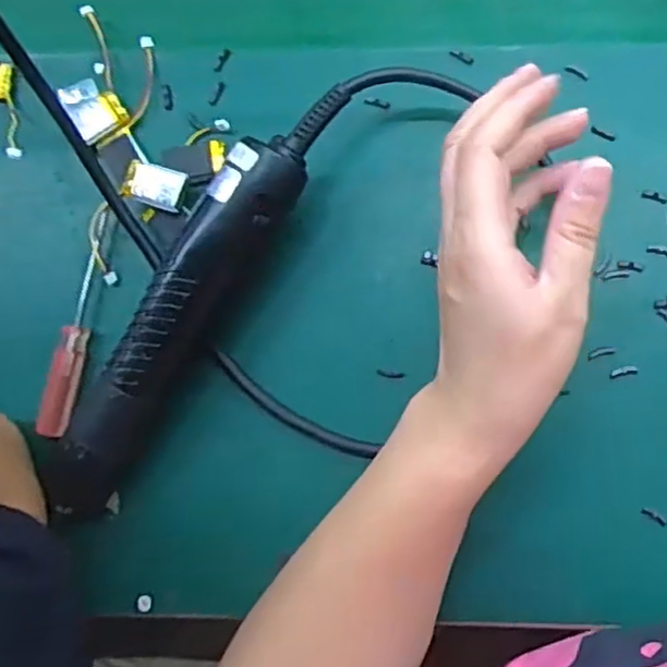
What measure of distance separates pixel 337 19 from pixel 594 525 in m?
0.303

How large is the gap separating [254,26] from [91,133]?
0.345ft

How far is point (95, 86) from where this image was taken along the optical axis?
0.429 meters

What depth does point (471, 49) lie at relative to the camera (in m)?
0.384

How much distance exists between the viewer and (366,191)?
402 millimetres

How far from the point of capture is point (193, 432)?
1.302ft

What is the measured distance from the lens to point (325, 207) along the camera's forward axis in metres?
0.394

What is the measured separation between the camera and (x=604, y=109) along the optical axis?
361 millimetres

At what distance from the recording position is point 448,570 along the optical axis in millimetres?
322

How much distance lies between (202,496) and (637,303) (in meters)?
0.254

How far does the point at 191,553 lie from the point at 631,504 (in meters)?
0.244

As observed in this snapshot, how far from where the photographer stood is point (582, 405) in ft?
1.139

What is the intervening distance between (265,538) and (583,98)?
312 mm

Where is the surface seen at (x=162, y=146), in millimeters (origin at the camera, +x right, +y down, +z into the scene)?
(-86, -100, 410)

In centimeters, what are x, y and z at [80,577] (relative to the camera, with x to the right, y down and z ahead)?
(-11.2, 11.2, 36.0)

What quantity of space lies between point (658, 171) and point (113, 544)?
13.04 inches

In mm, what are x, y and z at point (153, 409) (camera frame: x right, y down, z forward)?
(-83, 37, 374)

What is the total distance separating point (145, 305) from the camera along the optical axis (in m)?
0.368
